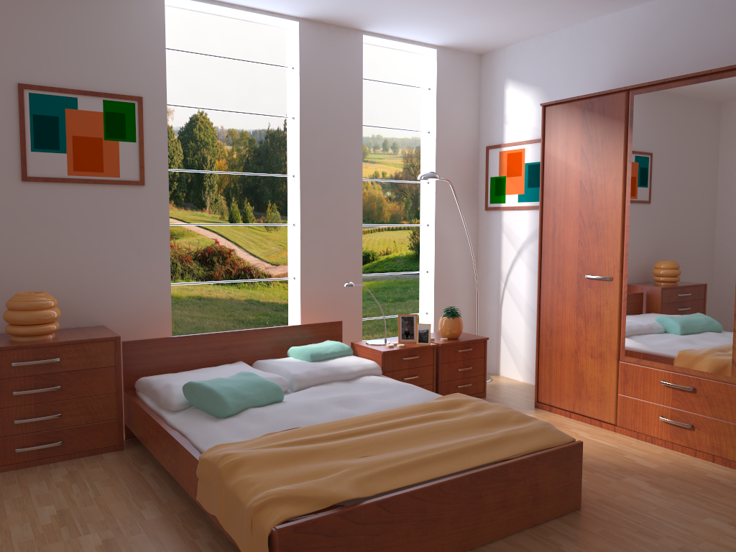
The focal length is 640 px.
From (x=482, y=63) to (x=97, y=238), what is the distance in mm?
3273

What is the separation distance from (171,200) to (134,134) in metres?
2.28

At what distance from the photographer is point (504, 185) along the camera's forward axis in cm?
501

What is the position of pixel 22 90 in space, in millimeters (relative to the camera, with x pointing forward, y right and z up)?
(3395, -1839, 990)

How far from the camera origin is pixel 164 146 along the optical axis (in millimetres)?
3837

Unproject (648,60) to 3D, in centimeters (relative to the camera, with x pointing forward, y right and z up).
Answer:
(396, 175, 134)

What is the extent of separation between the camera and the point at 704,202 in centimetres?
325

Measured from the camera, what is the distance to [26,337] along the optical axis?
10.6 feet

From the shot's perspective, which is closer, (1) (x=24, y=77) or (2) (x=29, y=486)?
(2) (x=29, y=486)

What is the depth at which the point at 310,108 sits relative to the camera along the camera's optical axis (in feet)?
14.3

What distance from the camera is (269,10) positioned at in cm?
412

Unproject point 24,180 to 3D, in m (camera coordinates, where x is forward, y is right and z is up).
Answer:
(3.43, -1.85, 0.52)

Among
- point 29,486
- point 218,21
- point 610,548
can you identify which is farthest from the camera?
point 218,21

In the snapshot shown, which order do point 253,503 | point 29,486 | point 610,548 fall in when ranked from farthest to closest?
point 29,486 → point 610,548 → point 253,503

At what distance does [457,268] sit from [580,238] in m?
1.43

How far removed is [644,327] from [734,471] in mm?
833

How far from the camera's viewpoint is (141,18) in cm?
372

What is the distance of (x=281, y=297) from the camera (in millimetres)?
6549

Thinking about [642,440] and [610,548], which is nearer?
[610,548]

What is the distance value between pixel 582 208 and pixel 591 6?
4.30ft

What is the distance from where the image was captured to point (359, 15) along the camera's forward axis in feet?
13.8

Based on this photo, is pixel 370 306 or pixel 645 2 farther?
pixel 370 306

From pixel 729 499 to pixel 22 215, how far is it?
12.4ft
